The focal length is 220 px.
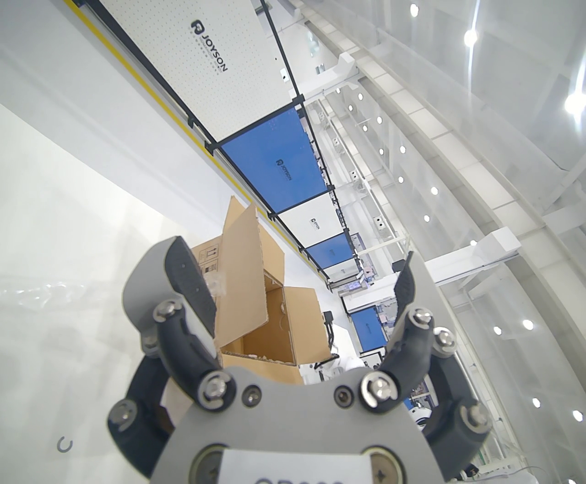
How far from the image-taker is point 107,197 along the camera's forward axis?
0.415 metres

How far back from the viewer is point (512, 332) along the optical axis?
17.178 feet

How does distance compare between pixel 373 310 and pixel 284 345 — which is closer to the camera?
pixel 284 345

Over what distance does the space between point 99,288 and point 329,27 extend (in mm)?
9757

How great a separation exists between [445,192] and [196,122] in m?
6.026

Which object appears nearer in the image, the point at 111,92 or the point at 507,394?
the point at 111,92

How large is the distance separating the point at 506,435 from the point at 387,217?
674.1 cm

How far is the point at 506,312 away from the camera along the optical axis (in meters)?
5.297

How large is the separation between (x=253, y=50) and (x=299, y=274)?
3.213m

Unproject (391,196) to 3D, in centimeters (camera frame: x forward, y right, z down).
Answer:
(712.3, 303.7, -147.5)

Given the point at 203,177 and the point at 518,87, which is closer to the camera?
the point at 203,177

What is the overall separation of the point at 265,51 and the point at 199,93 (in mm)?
702

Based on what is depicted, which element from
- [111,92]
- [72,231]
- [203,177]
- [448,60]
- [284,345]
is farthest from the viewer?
[448,60]

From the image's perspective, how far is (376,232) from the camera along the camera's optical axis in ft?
23.018

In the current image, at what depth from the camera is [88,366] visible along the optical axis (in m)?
0.290

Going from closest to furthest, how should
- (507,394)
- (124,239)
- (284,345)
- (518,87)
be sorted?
(124,239) < (284,345) < (518,87) < (507,394)

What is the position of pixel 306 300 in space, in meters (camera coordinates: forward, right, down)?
(0.687, 0.024, 0.185)

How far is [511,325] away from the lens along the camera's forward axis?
17.133 feet

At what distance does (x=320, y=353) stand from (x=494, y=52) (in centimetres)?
570.5

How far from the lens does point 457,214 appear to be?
5.543m

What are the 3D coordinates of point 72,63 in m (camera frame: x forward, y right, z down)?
(1.142, -1.338, -1.055)

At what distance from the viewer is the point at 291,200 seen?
11.314 ft

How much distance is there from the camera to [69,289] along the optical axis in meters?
0.305
